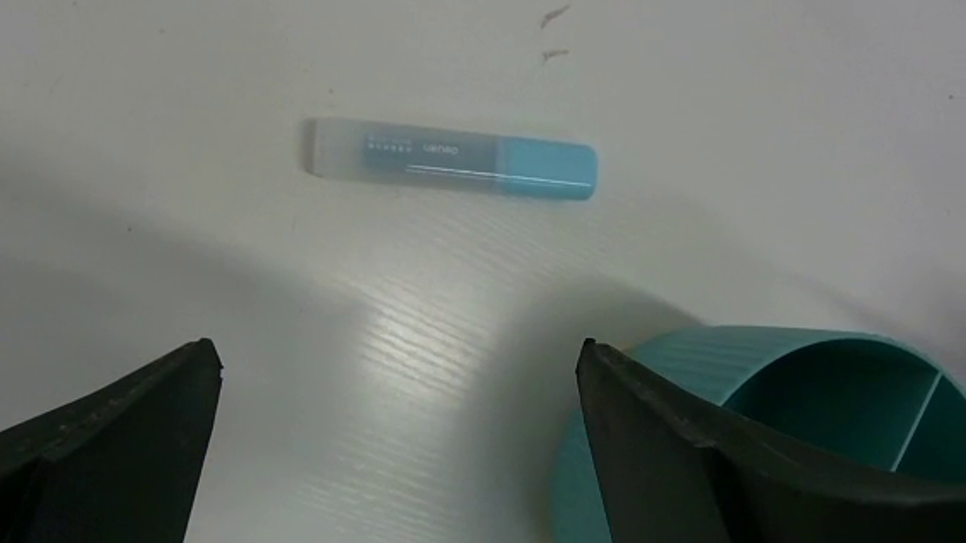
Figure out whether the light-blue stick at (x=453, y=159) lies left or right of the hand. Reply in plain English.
To reach the light-blue stick at (x=453, y=159), the hand has to go right.
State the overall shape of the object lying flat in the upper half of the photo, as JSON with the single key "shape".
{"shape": "elongated cylinder"}
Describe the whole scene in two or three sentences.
A small tube with a translucent body and a light-blue end lies on a pale surface with faint grain and a few dark marks. At the bottom right is a teal container with a divider inside, partly hidden by one of the gripper's two dark fingers. A soft patch of light reflects off the surface between the fingers.
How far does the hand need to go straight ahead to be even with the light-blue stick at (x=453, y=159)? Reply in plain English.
In the gripper's forward direction, the gap from the tips to the light-blue stick at (x=453, y=159) measures 12.3 cm.
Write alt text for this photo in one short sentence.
A light-blue tube and a teal divided container on a pale surface, seen past two dark gripper fingers.
